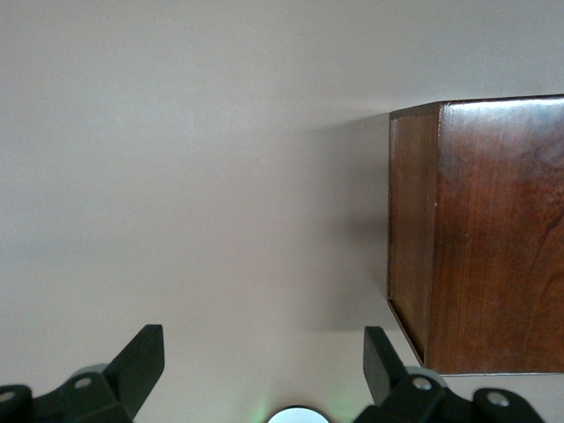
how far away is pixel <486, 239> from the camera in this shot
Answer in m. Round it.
0.40m

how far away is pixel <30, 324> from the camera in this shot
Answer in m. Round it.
0.70m

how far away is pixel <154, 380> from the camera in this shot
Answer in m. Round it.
0.14m

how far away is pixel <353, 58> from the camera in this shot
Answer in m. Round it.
0.56m

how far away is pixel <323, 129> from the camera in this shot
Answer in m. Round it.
0.59m

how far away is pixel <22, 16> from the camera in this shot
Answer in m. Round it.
0.57m

